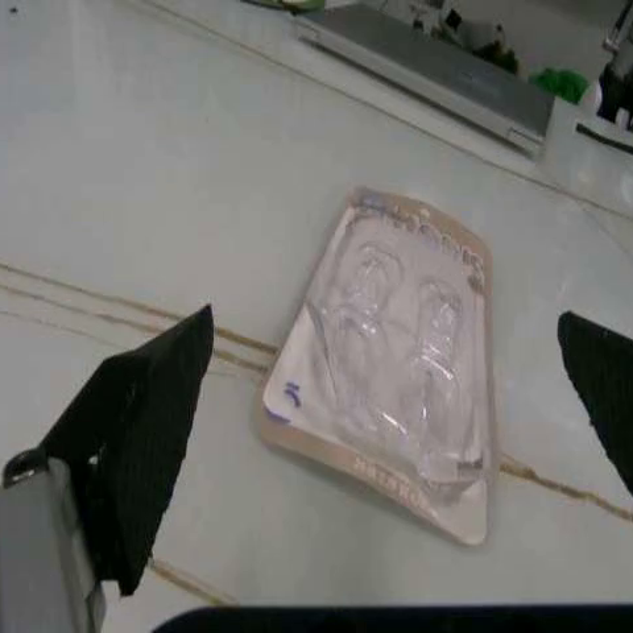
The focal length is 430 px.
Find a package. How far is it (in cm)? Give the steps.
Position in the image: (392, 350)
Endpoints: (298, 309), (493, 395)
Apparent size = √((493 - 298)² + (395 - 309)²) = 213 px
Real size ≈ 10.7 cm
Distance = focal length × real size / apparent size = 430 × 10.7 / 213 = 21.6 cm
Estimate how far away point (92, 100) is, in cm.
31.3
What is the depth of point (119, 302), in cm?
20.4
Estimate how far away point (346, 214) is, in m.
0.288
